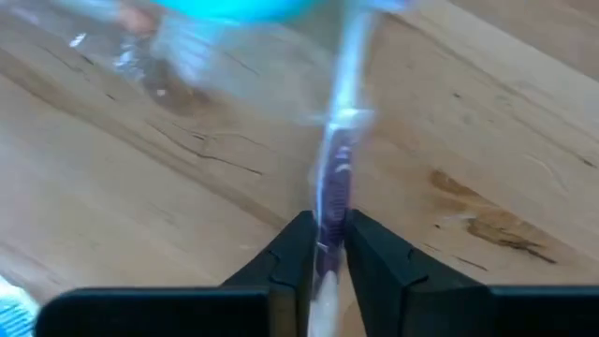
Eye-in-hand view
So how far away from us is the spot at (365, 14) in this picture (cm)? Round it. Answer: approx. 8 centimetres
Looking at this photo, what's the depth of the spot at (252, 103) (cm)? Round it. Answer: approx. 9 centimetres
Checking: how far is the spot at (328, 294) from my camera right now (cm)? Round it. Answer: approx. 10 centimetres
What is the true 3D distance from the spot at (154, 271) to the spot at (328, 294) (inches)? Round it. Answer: approx. 3 inches
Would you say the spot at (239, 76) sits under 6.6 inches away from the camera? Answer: yes
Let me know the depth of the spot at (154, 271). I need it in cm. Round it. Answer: approx. 11 centimetres
